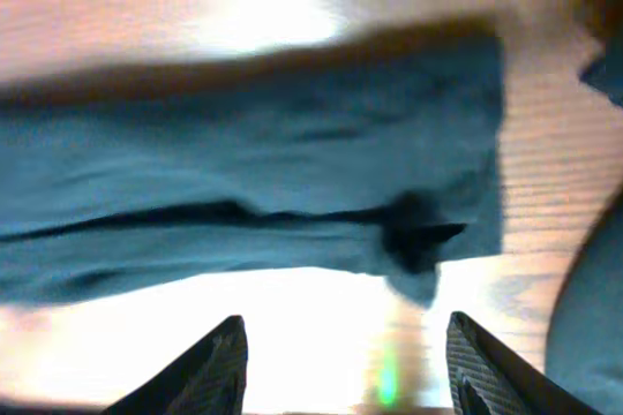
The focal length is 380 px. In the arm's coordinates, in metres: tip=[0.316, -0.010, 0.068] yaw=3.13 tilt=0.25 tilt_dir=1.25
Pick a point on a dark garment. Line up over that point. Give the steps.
Dark garment: pixel (322, 171)
Spot straight below the gripper: (359, 174)
Offset right in the picture ≈ -0.015 m
Offset up in the picture ≈ 0.002 m
Picture right, in the arm's axes = (cos(yaw), sin(yaw)) = (cos(3.13), sin(3.13)) = (-1.000, 0.012)
Picture up, in the arm's axes = (-sin(yaw), cos(yaw)) = (-0.012, -1.000)
Move = offset right × picture right + offset up × picture up = -0.015 × (-1.000, 0.012) + 0.002 × (-0.012, -1.000) = (0.015, -0.002) m
Goal = tip + move = (0.316, -0.010) + (0.015, -0.002) = (0.331, -0.012) m
Length of the move = √(0.015² + (-0.002)²) = 0.015 m
Already lined up (within 0.02 m)? 0.015 < 0.02, so yes
